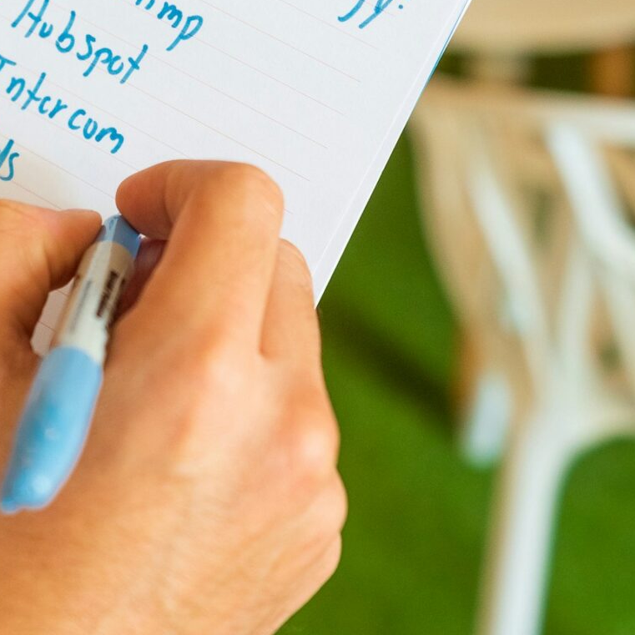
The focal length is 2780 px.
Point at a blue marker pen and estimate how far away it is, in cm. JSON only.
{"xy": [69, 375], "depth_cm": 68.5}
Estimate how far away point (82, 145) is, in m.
0.786
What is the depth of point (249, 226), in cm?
71.7
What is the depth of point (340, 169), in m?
0.767
